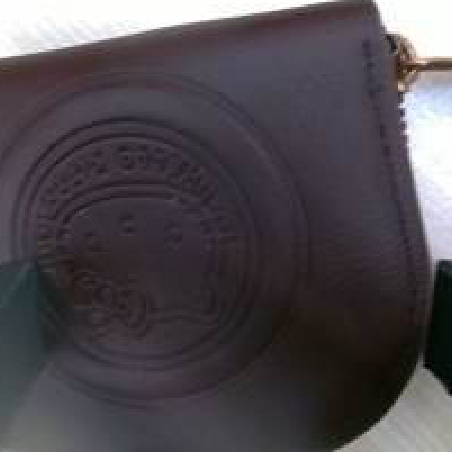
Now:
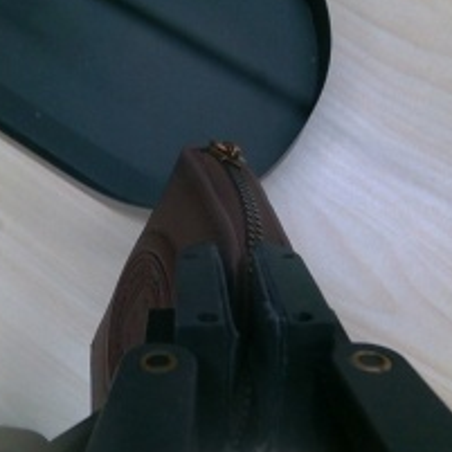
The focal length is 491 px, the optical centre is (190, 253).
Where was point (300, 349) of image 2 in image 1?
on the gripper
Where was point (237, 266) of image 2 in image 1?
moved
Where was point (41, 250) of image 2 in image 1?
out of view
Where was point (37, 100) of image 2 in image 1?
out of view
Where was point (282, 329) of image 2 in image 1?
on the gripper
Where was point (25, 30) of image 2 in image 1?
out of view
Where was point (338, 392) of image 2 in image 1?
on the gripper
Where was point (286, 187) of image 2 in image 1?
out of view
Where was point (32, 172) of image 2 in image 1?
out of view
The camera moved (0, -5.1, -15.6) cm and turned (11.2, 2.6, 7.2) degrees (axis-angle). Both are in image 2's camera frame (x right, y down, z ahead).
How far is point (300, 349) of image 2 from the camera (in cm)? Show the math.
In image 1: it moves with the camera, so can't triangulate
Depth ≈ 7.9 cm
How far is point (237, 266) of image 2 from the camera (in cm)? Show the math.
In image 1: it moved, so can't triangulate
Depth ≈ 11.5 cm
